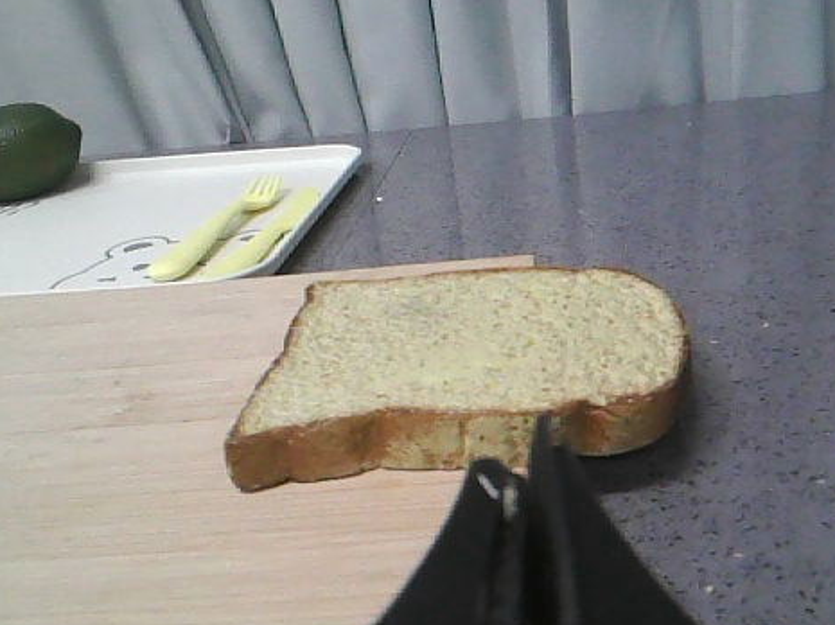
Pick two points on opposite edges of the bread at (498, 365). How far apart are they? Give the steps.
Actual size ≈ 14.1 cm
Edge pixels: (255, 389), (687, 348)
Size in the image = √((687 - 255)² + (389 - 348)²) = 434 px
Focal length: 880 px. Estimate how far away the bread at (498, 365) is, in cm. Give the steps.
Depth = focal length · actual size / size in the image = 880 · 14.1 / 434 = 28.6 cm
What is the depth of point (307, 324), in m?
0.33
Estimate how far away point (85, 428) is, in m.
0.31
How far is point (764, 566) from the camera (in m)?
0.24
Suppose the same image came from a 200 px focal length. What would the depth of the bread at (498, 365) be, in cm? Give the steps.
Depth = focal length · actual size / size in the image = 200 · 14.1 / 434 = 6.5 cm
